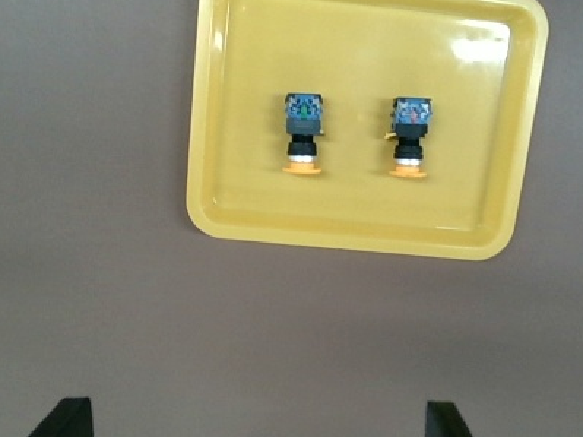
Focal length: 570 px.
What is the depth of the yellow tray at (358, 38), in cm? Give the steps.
Real size: about 33.2 cm
Opposite edges: (193, 94), (530, 128)
Size in the image = sqrt((530 - 193)^2 + (128 - 94)^2) = 339 px
Depth = focal length * real size / size in the image = 570 * 33.2 / 339 = 55.8 cm
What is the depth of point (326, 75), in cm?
56.6
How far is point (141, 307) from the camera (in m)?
0.604
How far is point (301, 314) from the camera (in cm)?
61.2
